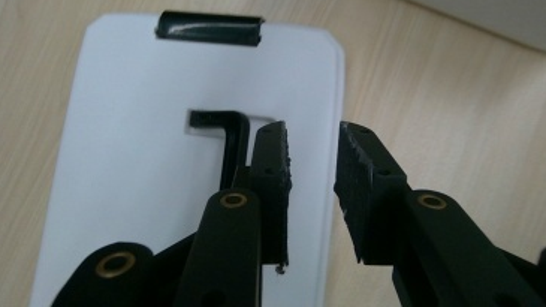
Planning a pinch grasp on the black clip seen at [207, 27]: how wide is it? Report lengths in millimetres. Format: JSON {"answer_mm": 19}
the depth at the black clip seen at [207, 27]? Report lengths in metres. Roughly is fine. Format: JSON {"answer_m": 0.21}
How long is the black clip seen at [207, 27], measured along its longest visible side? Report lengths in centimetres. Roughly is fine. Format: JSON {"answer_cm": 7}
